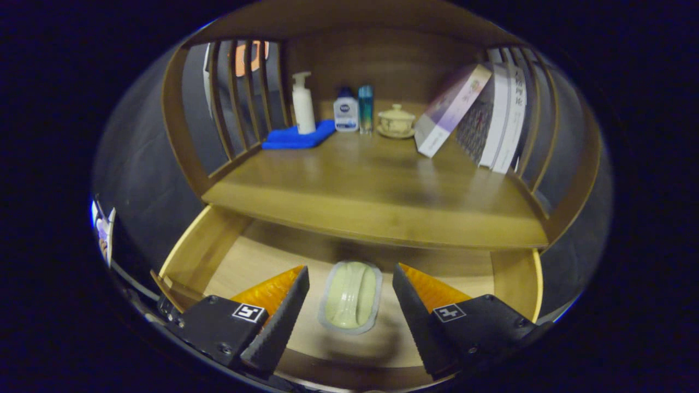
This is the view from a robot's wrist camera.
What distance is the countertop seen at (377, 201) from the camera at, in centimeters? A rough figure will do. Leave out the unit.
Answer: 19
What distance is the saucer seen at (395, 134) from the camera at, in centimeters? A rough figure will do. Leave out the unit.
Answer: 34
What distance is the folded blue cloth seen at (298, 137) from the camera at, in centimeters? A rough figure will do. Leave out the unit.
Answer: 33
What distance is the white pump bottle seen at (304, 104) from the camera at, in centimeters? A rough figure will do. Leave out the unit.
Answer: 33
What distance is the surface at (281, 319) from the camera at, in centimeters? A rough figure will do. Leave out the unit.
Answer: 7
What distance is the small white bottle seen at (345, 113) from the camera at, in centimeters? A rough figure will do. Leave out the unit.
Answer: 37
